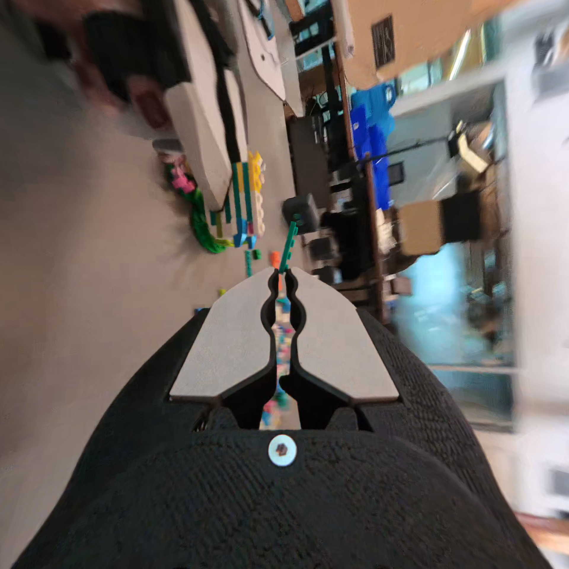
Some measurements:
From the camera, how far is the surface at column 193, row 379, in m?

About 0.068 meters

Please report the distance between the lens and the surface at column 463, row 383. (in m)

About 3.918 meters

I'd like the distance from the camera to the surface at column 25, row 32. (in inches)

About 5.8 inches

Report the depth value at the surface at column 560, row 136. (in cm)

About 277.4 centimeters

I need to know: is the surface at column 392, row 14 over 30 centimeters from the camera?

Yes

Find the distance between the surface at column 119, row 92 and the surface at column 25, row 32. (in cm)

About 10.8 centimeters

